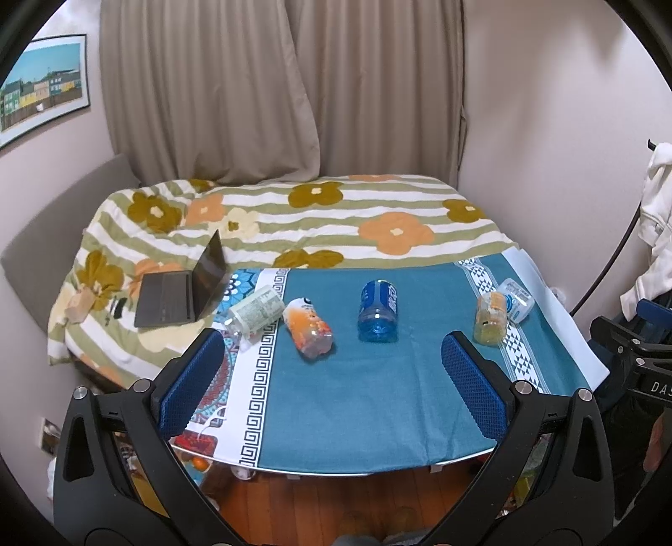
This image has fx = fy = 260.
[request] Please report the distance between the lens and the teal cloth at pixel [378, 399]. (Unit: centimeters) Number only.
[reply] 32.9
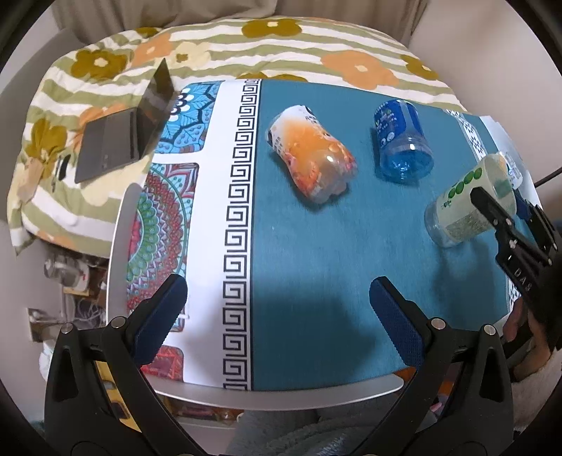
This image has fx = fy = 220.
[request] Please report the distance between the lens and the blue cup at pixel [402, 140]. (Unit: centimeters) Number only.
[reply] 18.8
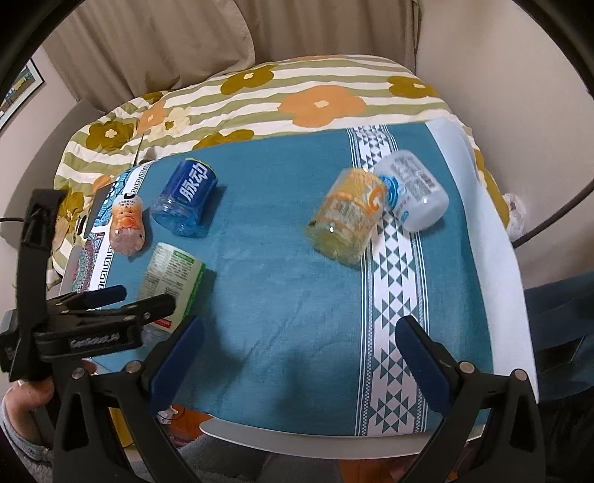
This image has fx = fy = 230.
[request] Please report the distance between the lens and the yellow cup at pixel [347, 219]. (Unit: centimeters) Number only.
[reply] 19.1
